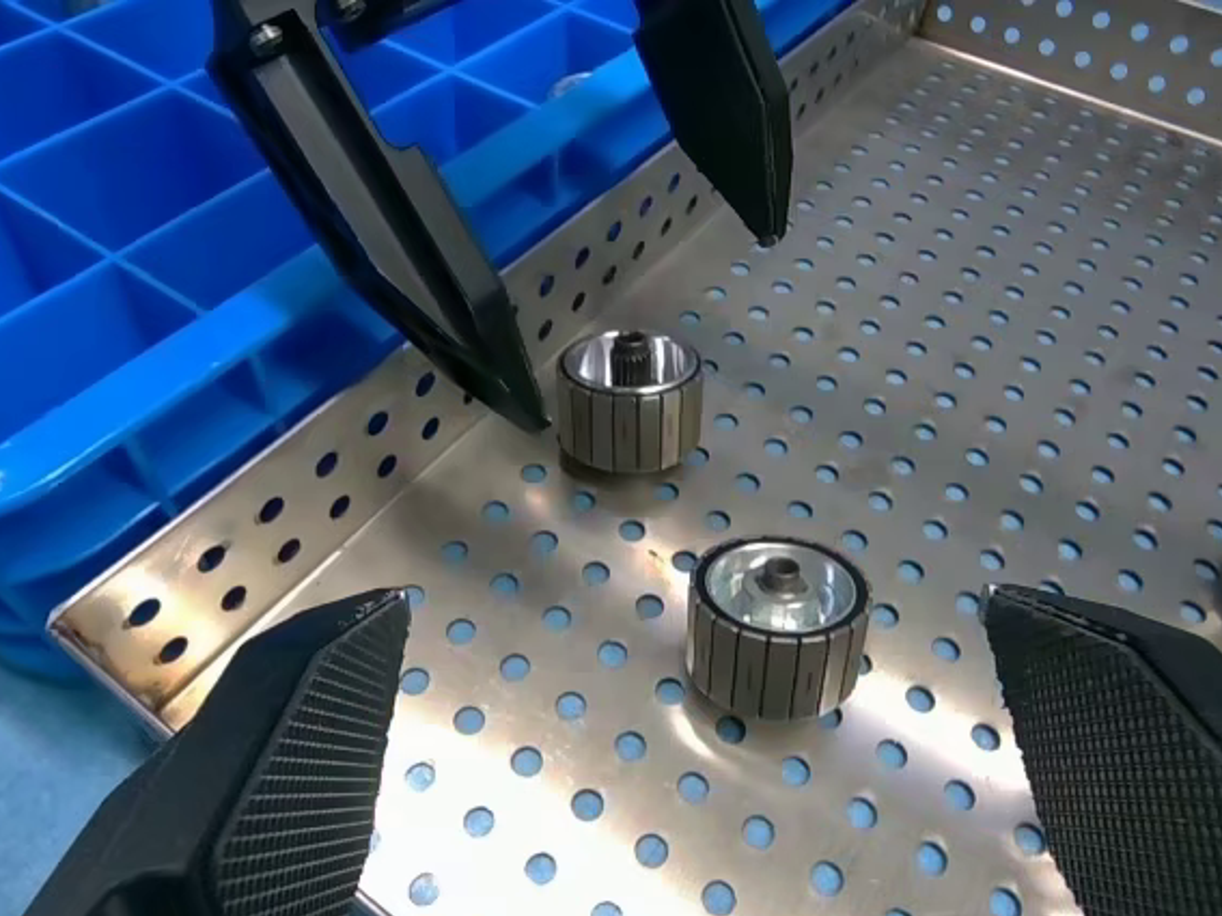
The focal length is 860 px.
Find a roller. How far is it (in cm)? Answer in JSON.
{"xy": [630, 397], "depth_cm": 21.2}
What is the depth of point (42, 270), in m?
0.227
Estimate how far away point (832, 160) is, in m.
0.334
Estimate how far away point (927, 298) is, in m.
0.288
